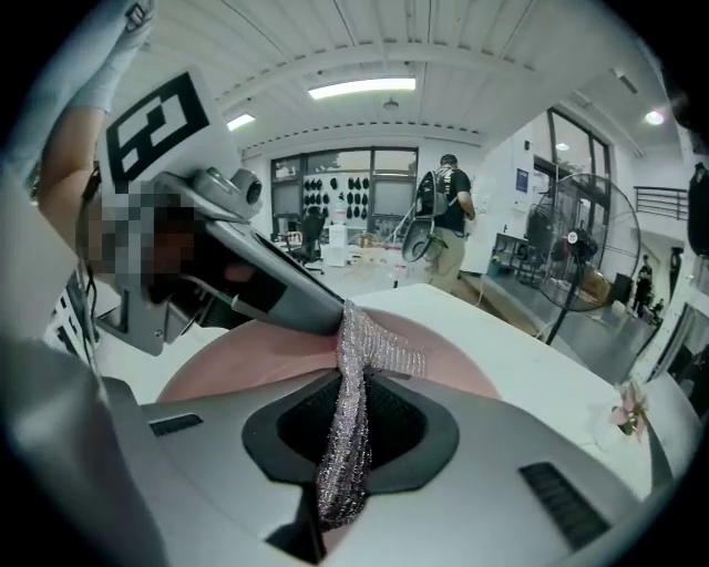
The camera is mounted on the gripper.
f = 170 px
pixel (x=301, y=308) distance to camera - 99mm
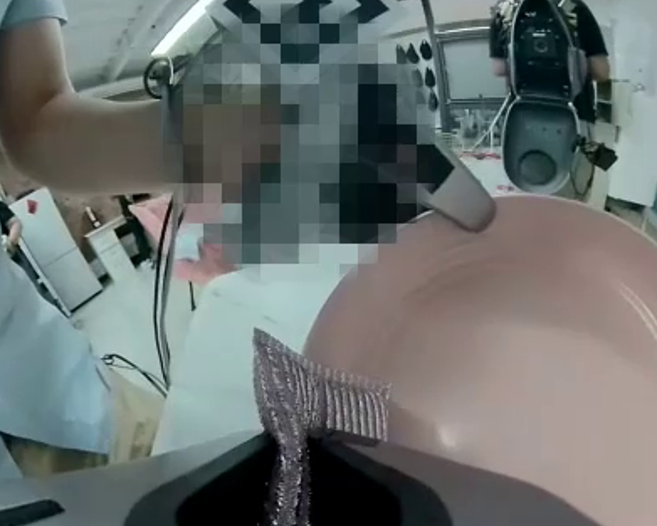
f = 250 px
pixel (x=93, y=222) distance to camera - 2759mm
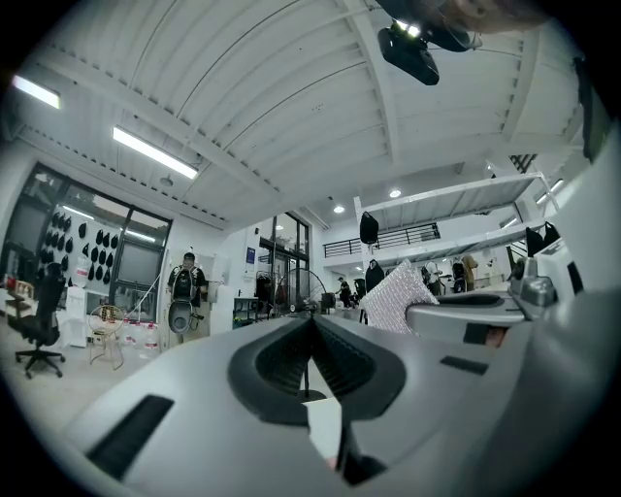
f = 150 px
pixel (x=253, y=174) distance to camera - 2021mm
